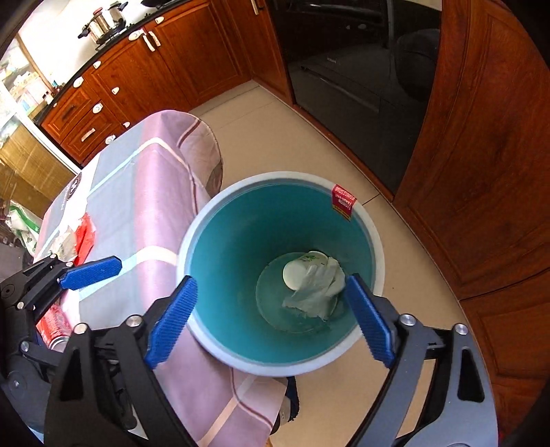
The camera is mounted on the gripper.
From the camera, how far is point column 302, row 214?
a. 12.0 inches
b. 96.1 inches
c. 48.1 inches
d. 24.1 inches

a.

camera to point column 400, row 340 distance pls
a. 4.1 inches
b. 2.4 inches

b.

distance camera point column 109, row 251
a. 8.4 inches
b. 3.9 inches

a.

